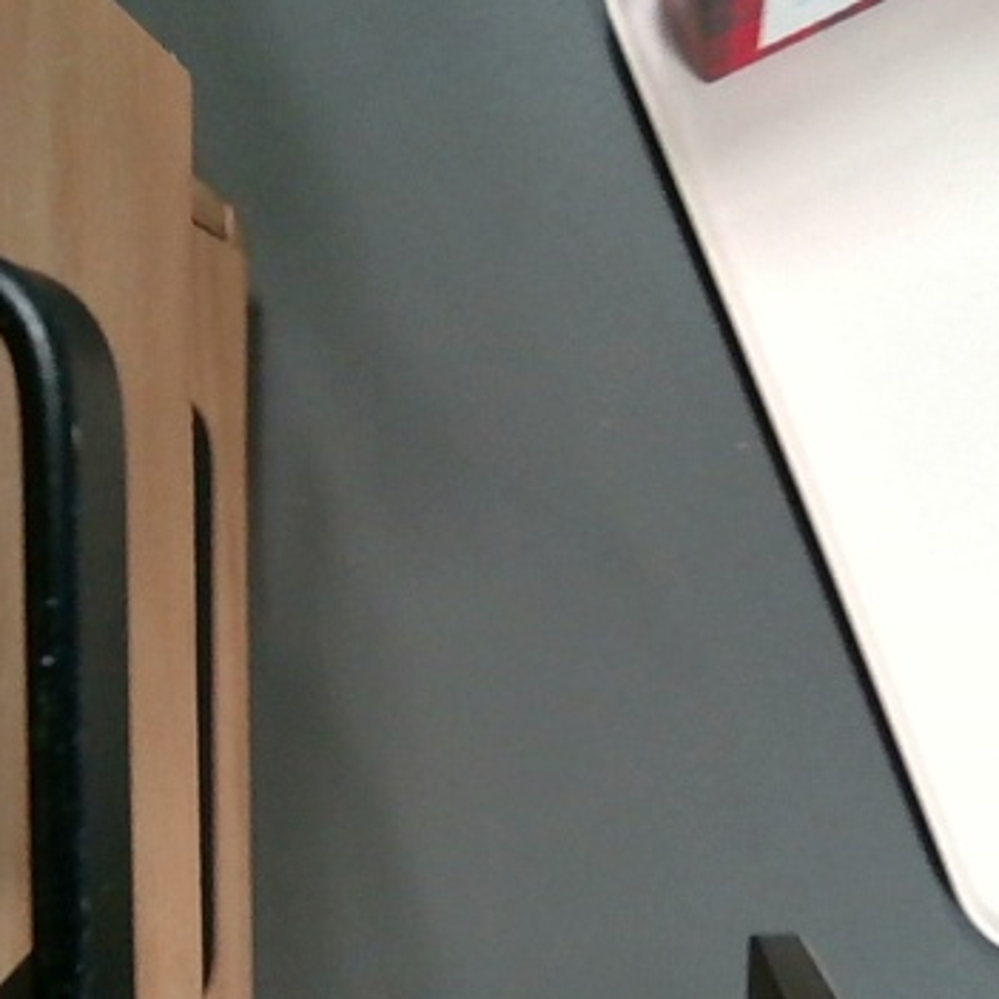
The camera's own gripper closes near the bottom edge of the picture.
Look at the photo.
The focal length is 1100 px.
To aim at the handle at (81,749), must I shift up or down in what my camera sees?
up
